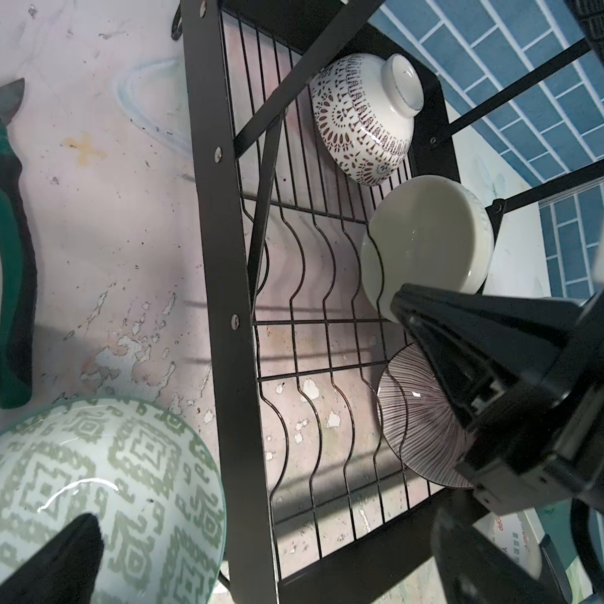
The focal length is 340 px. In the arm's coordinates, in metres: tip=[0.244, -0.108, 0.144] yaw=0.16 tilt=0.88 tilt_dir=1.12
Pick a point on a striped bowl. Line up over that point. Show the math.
Striped bowl: at (410, 418)
Going straight down, the gripper lands at: (140, 471)
Gap right in the image ≈ 0.240 m
Gap up in the image ≈ 0.021 m
Image right, in the arm's axes = (cos(yaw), sin(yaw)) = (cos(0.16), sin(0.16)) = (0.987, 0.159)
Image up, in the arm's axes = (-sin(yaw), cos(yaw)) = (-0.159, 0.987)
Move = gap right * image right + gap up * image up = 0.240 * (0.987, 0.159) + 0.021 * (-0.159, 0.987) = (0.234, 0.059) m
Target = tip + move = (0.244, -0.108) + (0.234, 0.059) = (0.478, -0.049) m
Distance to move = sqrt(0.234^2 + 0.059^2) = 0.241 m
Lined up to begin with (within 0.02 m)? 0.241 >= 0.02, so no
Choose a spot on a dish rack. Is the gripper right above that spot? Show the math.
Dish rack: at (216, 219)
Going straight down, the gripper lands at: (140, 471)
Gap right in the image ≈ 0.024 m
Gap up in the image ≈ 0.133 m
Image right, in the arm's axes = (cos(yaw), sin(yaw)) = (cos(0.16), sin(0.16)) = (0.987, 0.159)
Image up, in the arm's axes = (-sin(yaw), cos(yaw)) = (-0.159, 0.987)
Move = gap right * image right + gap up * image up = 0.024 * (0.987, 0.159) + 0.133 * (-0.159, 0.987) = (0.003, 0.135) m
Target = tip + move = (0.244, -0.108) + (0.003, 0.135) = (0.247, 0.027) m
Distance to move = sqrt(0.003^2 + 0.135^2) = 0.135 m
Lined up (within 0.02 m)? 0.135 >= 0.02, so no
